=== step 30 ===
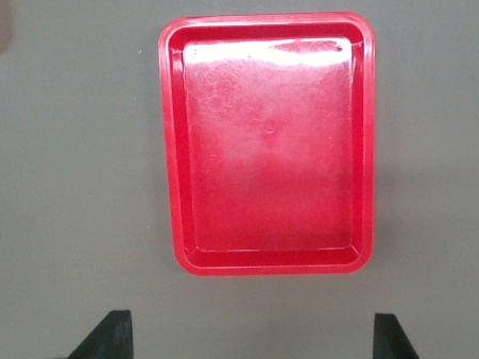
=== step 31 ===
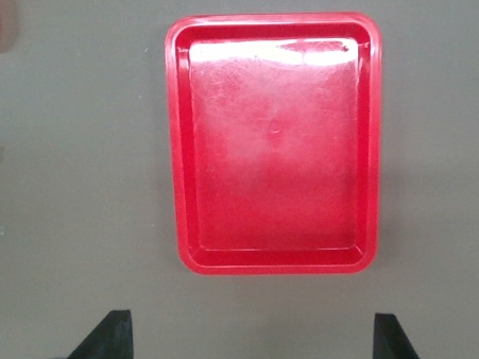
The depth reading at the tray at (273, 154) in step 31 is 551 mm.
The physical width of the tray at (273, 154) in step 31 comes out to 266 mm.
